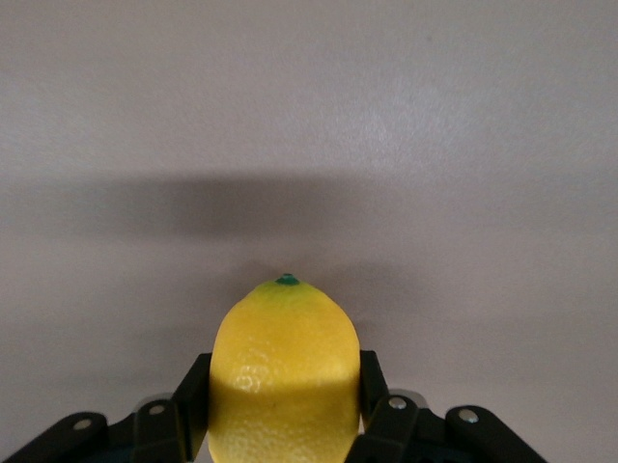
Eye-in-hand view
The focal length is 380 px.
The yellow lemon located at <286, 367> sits 12.8 centimetres from the camera.
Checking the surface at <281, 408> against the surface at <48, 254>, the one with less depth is the surface at <281, 408>.
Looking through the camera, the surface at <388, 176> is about 17.0 centimetres away.
